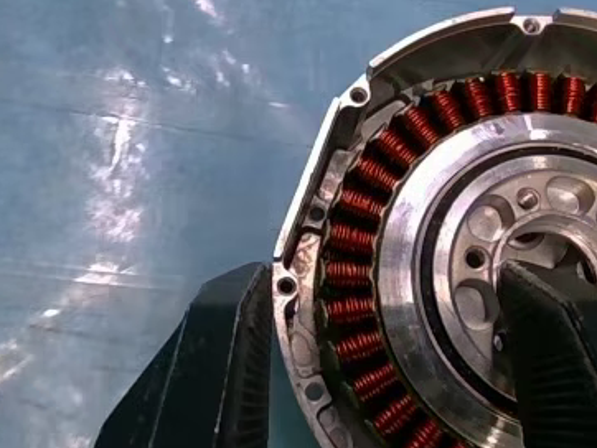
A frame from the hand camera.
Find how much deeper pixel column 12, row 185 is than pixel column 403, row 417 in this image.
1.0 inches
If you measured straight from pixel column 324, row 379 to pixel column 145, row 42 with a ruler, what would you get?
3.1 inches
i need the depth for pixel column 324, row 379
4.0 inches
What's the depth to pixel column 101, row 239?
5.0 inches
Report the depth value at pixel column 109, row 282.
4.9 inches
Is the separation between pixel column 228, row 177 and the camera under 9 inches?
yes
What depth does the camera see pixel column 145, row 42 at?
5.4 inches
